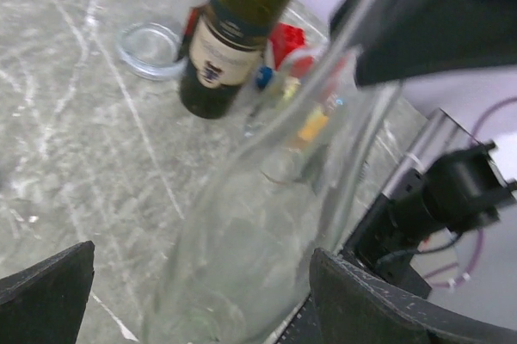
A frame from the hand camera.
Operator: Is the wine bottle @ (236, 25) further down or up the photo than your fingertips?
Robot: The wine bottle @ (236, 25) is further up in the photo.
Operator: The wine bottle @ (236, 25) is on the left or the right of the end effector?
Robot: Right, I think.
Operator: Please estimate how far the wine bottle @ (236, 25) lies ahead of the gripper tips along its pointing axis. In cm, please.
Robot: Close to 27.7 cm.
